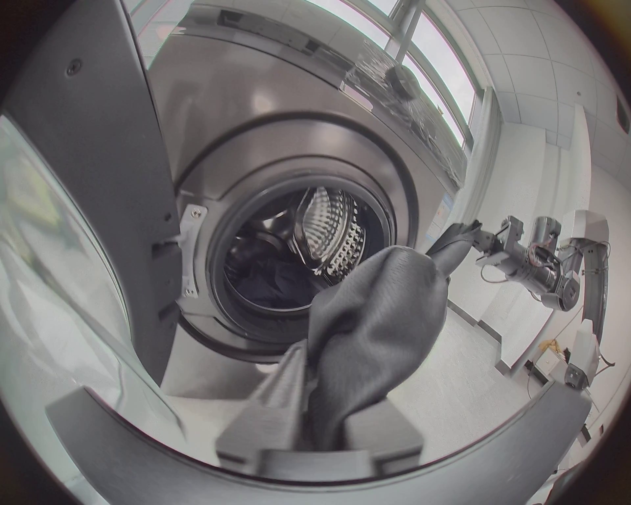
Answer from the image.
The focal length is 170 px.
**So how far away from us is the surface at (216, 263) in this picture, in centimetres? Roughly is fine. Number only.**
20

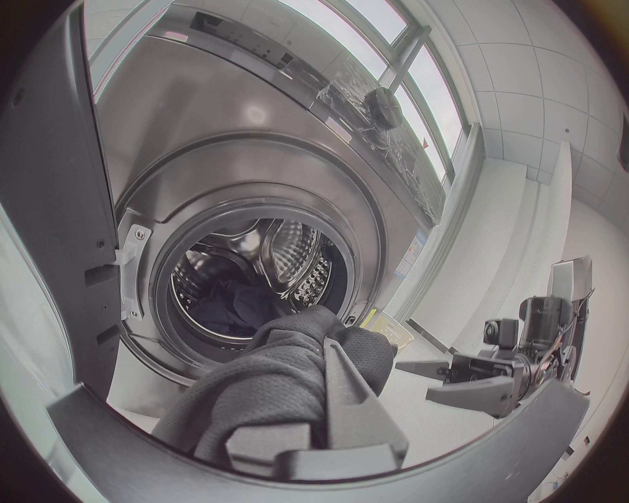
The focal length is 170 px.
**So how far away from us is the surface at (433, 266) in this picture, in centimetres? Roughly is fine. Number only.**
175

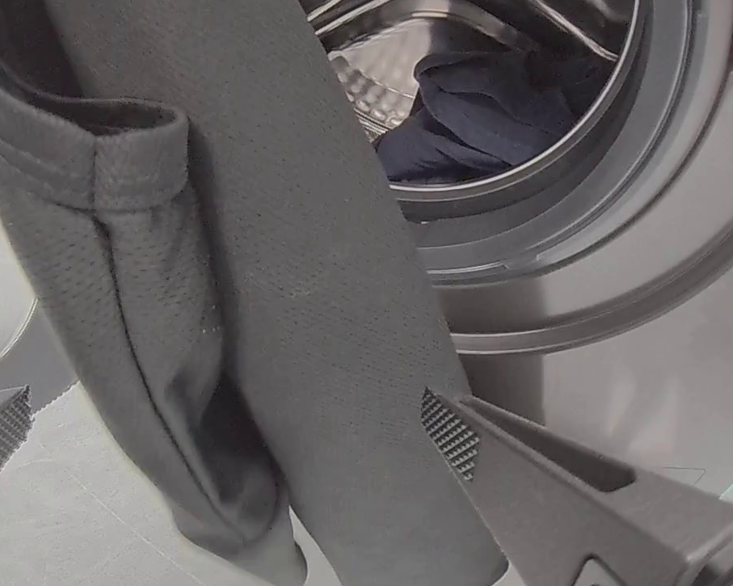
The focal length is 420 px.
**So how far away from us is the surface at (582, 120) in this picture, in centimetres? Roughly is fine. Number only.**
25

